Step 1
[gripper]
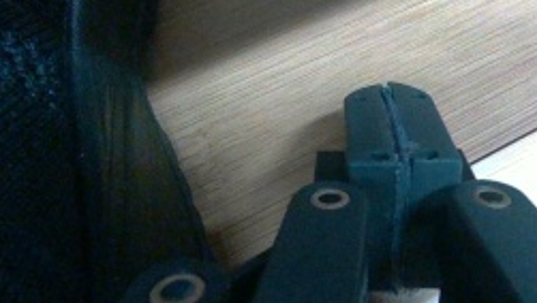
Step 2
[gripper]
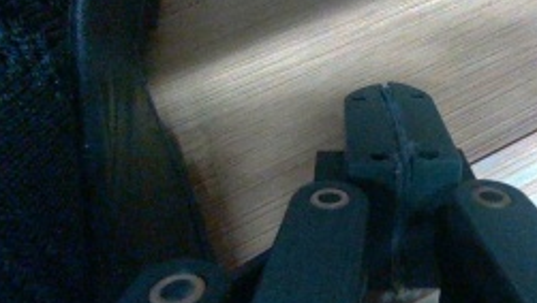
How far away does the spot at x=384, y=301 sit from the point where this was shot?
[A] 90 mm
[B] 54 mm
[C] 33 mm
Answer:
[A] 90 mm
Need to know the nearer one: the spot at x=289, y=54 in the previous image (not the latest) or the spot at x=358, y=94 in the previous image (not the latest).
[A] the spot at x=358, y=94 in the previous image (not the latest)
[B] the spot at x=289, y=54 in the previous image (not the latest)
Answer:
[A] the spot at x=358, y=94 in the previous image (not the latest)
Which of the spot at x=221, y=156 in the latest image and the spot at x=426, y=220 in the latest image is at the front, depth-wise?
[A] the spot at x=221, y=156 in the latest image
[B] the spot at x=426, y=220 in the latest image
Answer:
[B] the spot at x=426, y=220 in the latest image
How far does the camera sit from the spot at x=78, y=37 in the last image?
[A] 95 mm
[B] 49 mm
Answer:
[A] 95 mm
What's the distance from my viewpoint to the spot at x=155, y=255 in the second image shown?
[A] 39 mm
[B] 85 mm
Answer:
[B] 85 mm
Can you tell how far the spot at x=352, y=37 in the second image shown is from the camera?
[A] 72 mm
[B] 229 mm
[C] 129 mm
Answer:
[C] 129 mm
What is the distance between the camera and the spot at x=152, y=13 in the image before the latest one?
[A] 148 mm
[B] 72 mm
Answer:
[A] 148 mm
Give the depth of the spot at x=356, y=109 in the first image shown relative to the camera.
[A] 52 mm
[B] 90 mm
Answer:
[B] 90 mm
